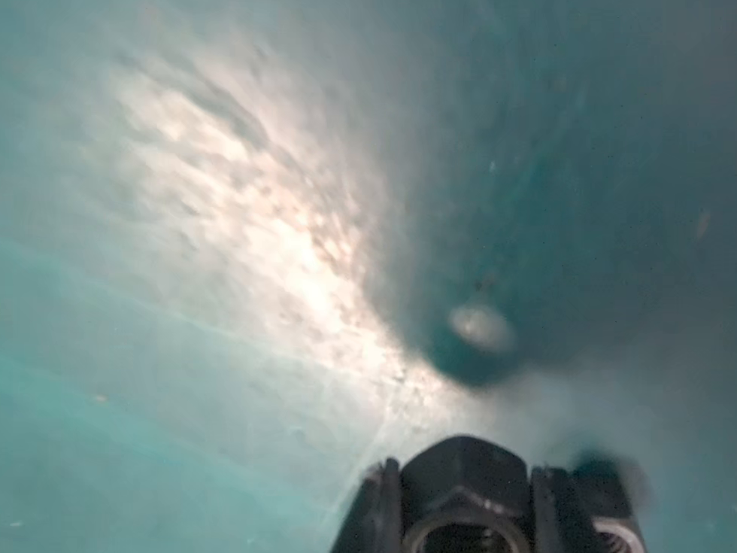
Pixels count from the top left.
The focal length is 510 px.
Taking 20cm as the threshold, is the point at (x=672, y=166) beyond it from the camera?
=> no
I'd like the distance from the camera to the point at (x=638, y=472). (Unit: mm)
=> 117mm
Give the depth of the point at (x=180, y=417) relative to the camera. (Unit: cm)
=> 13.0cm
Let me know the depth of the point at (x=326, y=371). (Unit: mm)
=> 118mm
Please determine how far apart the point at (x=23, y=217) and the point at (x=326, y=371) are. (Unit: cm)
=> 6.9cm
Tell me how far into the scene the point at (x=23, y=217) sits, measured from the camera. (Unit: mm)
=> 115mm
